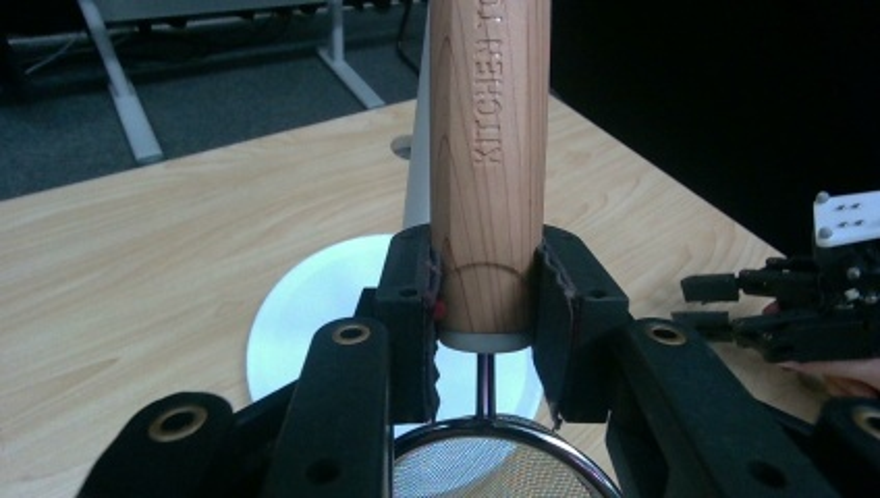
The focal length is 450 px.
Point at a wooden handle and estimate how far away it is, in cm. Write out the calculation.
Location: (490, 34)
Endpoints: (432, 176), (542, 176)
Size in the image = 542 − 432 = 110 px
Real size ≈ 2.3 cm
Distance from the camera = focal length × real size / size in the image = 450 × 2.3 / 110 = 9.4 cm
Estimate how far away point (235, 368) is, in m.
0.304
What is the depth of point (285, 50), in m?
1.839
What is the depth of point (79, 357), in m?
0.293
